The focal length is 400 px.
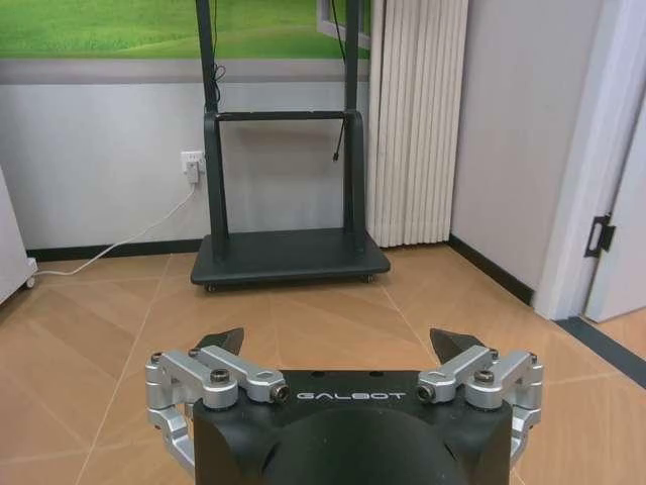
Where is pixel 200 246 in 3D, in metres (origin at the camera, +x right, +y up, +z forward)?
(-0.464, -0.001, 1.575)

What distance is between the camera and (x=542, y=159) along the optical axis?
120.2 centimetres

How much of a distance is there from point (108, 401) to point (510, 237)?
1.318 meters

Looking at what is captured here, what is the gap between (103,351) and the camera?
42.83 inches

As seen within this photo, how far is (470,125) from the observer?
1563mm

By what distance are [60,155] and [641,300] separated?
213.0 cm

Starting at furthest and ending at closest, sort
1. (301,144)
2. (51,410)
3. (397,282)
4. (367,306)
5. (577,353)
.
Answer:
(301,144) > (397,282) > (367,306) > (577,353) > (51,410)

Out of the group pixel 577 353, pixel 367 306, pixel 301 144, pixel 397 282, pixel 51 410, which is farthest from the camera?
pixel 301 144

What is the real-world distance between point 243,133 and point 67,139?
0.666 m

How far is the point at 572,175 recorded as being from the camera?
3.564 feet

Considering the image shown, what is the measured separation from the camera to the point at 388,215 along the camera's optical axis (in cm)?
168.0

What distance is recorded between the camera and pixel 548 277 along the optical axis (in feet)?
3.958

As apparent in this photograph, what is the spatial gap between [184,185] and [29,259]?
0.608 metres

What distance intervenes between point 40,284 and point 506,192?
1727mm

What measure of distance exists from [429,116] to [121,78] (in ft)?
3.874

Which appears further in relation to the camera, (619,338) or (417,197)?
(417,197)

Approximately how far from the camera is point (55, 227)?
1608 millimetres

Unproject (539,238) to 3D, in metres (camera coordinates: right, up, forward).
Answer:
(0.707, 0.022, 1.246)

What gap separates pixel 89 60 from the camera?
4.638ft

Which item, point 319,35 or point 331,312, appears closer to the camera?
point 331,312

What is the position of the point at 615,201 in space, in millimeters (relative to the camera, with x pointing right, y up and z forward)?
(844, 126, 1105)

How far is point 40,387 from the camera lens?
0.955 meters

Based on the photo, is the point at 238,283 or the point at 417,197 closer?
the point at 238,283
